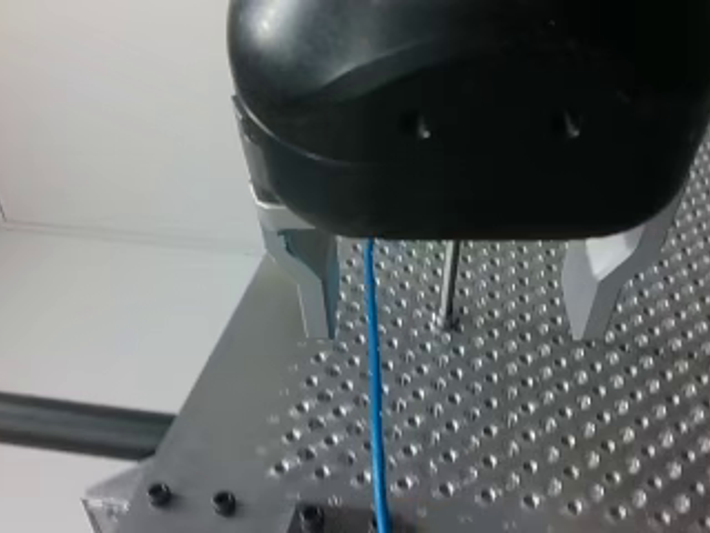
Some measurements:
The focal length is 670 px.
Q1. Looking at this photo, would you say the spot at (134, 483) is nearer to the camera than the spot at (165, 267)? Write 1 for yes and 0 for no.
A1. 1

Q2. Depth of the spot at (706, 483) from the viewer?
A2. 12.6 inches

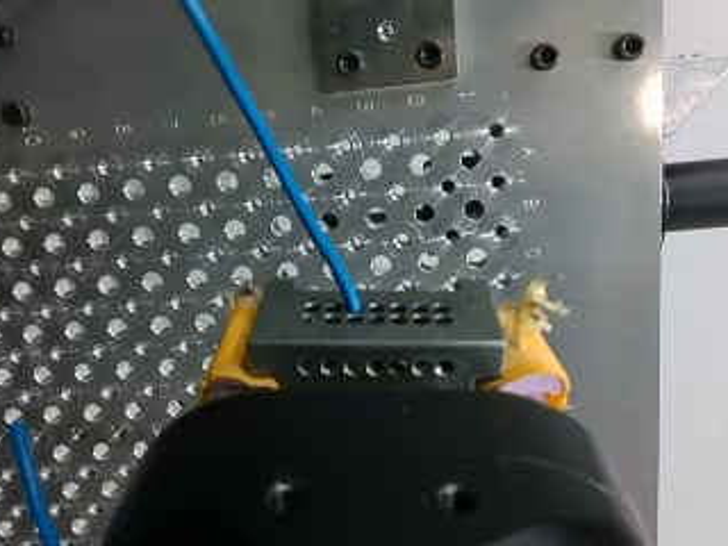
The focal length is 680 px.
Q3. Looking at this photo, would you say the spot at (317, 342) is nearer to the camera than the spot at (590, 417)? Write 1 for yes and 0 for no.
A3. 1

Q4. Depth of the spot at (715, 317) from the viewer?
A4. 12.3 inches

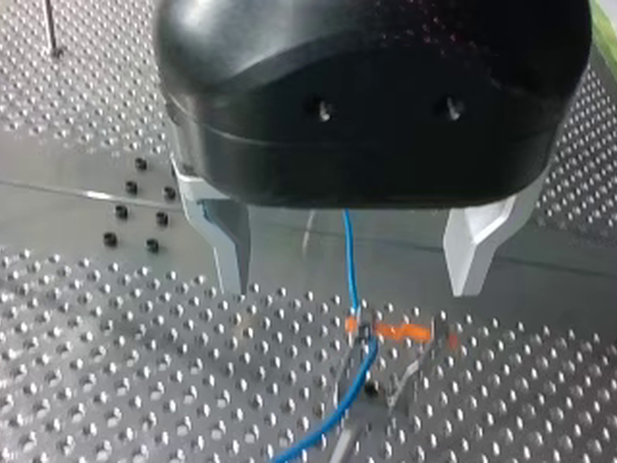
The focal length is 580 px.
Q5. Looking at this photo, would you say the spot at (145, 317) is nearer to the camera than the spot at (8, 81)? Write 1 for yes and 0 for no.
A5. 1

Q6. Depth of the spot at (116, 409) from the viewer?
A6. 13.3 inches

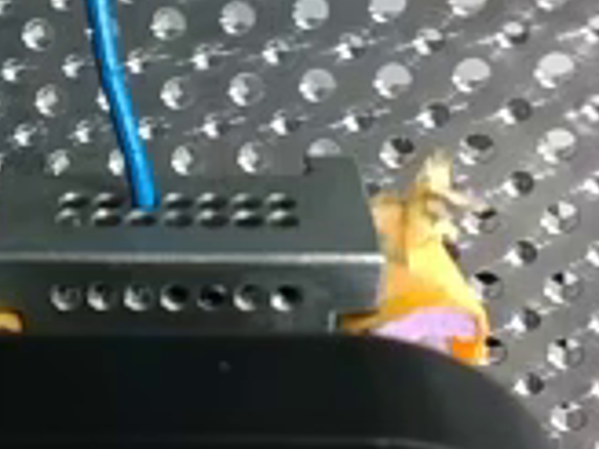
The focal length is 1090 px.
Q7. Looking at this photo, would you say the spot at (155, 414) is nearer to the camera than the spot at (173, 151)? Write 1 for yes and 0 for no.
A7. 1

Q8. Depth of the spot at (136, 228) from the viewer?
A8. 4.6 inches

